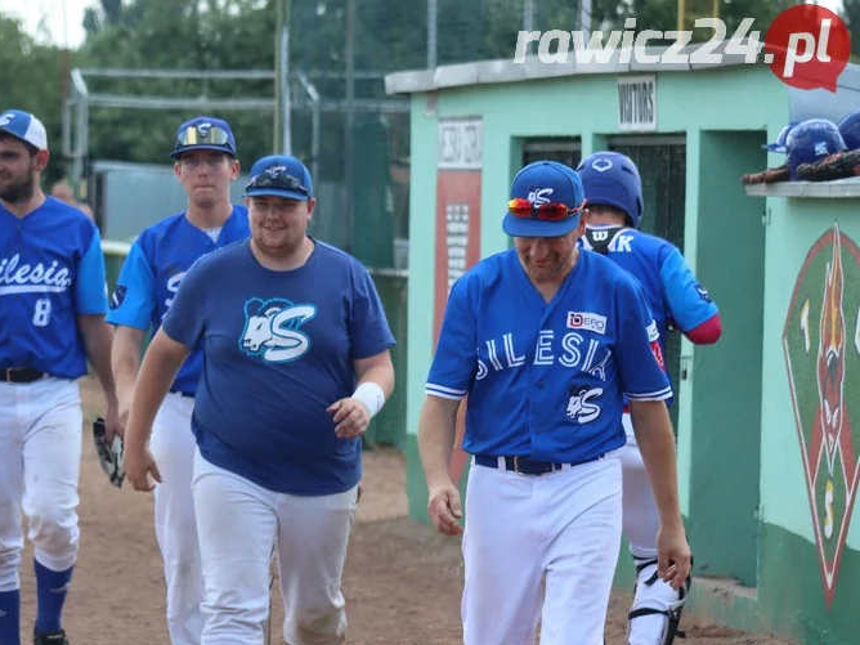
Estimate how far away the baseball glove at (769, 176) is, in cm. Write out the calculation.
Edges: (742, 182), (790, 172)
True size ≈ 20.9 cm
Size in the image = sqrt((790 - 742)^2 + (182 - 172)^2) = 49 px
Focal length ≈ 3920 px
Depth = focal length * true size / size in the image = 3920 * 20.9 / 49 = 1672.0 cm
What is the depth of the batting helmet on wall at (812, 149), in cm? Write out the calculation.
Edges: (785, 166), (839, 131)
True size ≈ 26.0 cm
Size in the image = sqrt((839 - 785)^2 + (166 - 131)^2) = 64 px
Depth = focal length * true size / size in the image = 3920 * 26.0 / 64 = 1592.5 cm
